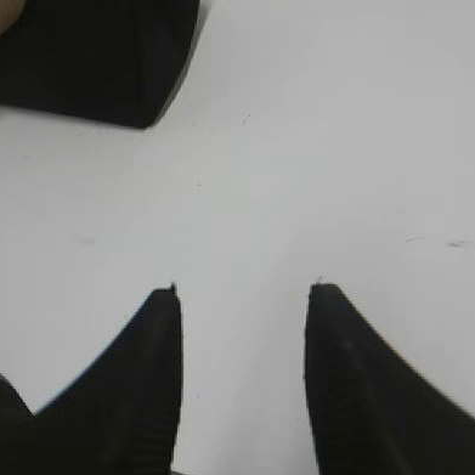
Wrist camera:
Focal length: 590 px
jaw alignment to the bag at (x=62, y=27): 108 millimeters to the left; 24 millimeters up
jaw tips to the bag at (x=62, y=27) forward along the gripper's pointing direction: 284 millimeters
